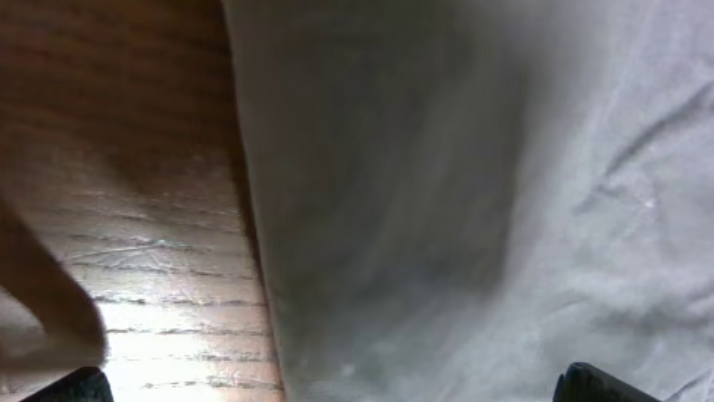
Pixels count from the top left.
How far away from the viewer does the spot at pixel 488,62 sit?
A: 5.7 centimeters
B: 2.9 centimeters
C: 11.3 centimeters
C
How far into the scene is the spot at pixel 61,177, counting from the camera?
A: 8.7 centimeters
B: 4.2 centimeters
A
how far is the spot at pixel 594,388 from the spot at pixel 47,83 in real life
A: 3.4 centimeters
B: 6.1 centimeters
C: 11.0 centimeters
D: 19.8 centimeters
C
What margin of depth does the spot at pixel 433,177 have over the spot at pixel 594,388?
A: 5.5 centimeters
B: 3.5 centimeters
C: 8.9 centimeters
B
Distance from the spot at pixel 61,177 to the spot at pixel 259,134?
A: 3.9 centimeters
B: 6.0 centimeters
C: 9.3 centimeters
D: 2.6 centimeters
A
What's the camera depth reading for the spot at pixel 30,64?
A: 5.7 centimeters
B: 11.4 centimeters
C: 8.0 centimeters
D: 16.2 centimeters
C
Which one's further back, the spot at pixel 259,134 or the spot at pixel 47,83?
A: the spot at pixel 259,134
B: the spot at pixel 47,83
A
